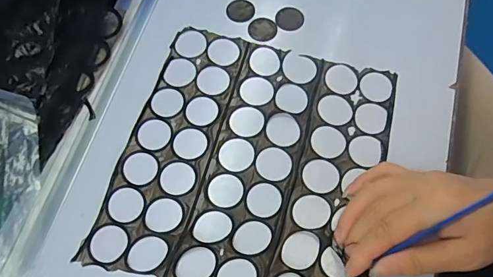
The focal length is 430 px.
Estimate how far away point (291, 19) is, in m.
0.419
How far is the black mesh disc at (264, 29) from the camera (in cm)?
41.4
